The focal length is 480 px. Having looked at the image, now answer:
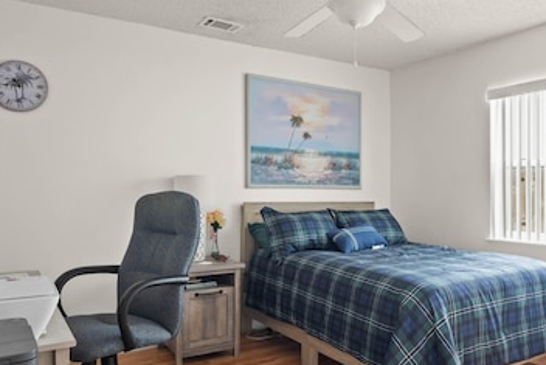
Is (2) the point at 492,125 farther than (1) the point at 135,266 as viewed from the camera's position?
Yes

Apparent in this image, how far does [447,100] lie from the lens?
4281 mm

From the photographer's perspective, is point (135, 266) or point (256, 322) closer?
point (135, 266)

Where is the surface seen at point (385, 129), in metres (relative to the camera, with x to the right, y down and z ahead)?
(1.19, -0.55, 4.93)

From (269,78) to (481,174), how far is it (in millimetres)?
2029

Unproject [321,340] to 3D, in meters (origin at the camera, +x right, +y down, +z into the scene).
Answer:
(0.33, 1.03, 3.06)

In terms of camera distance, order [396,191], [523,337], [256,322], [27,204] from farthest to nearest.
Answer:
[396,191], [256,322], [27,204], [523,337]

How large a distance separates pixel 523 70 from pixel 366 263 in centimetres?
203

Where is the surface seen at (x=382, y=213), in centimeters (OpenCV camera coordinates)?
(103, 29, 436)

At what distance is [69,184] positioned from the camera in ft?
11.4

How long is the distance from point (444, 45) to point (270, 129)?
1688mm

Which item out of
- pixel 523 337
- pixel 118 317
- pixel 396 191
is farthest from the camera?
pixel 396 191

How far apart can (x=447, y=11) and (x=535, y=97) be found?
1.03m

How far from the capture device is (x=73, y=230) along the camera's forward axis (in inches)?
137

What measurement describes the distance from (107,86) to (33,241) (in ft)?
3.97

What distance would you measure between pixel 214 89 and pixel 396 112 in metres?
1.96

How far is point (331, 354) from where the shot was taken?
2970 mm

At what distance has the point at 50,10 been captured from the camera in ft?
11.3

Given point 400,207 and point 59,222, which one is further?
point 400,207

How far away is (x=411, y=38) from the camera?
106 inches

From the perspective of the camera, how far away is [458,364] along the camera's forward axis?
7.44 ft

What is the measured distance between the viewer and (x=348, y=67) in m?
4.71

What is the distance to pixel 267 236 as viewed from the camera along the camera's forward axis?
3.84 metres
